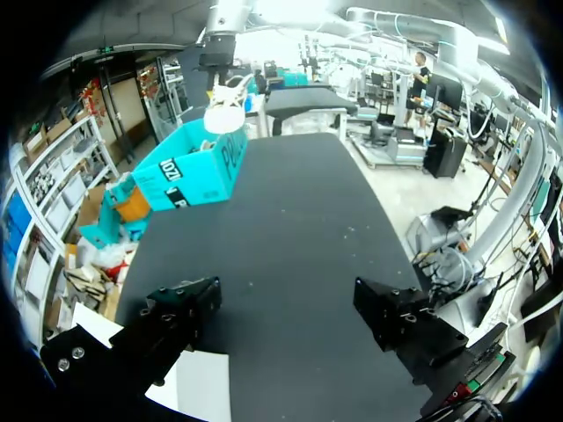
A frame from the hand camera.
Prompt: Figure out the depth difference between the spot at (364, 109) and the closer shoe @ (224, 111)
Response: approximately 223.8 cm

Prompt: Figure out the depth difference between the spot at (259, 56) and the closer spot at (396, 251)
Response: approximately 261.9 cm

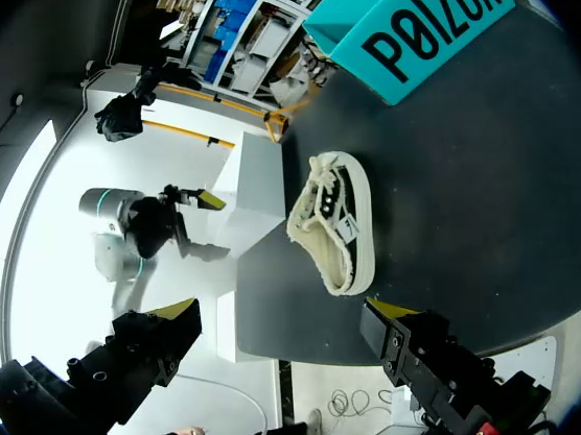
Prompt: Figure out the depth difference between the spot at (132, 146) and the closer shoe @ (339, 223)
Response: approximately 133.2 cm

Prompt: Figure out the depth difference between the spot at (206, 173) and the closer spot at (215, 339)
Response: approximately 54.5 cm

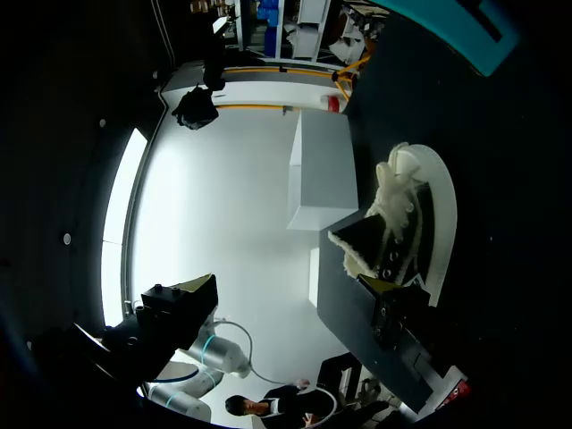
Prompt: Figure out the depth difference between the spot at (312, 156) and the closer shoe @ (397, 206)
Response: approximately 27.2 cm

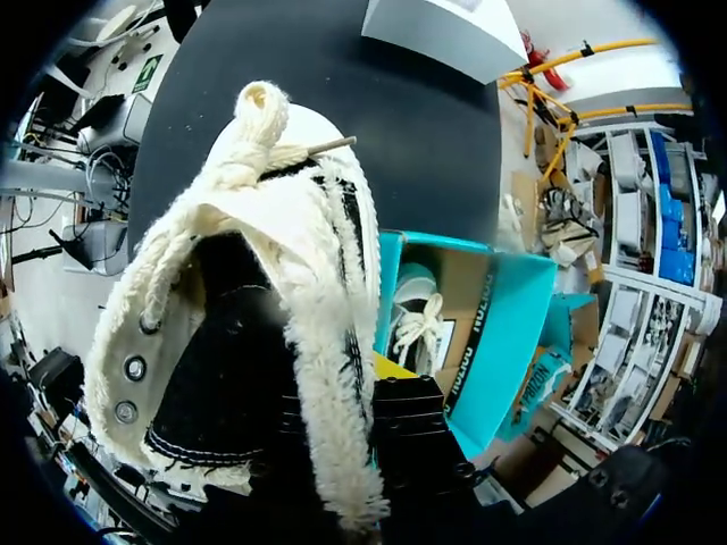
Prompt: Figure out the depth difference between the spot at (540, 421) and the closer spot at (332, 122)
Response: approximately 106.2 cm

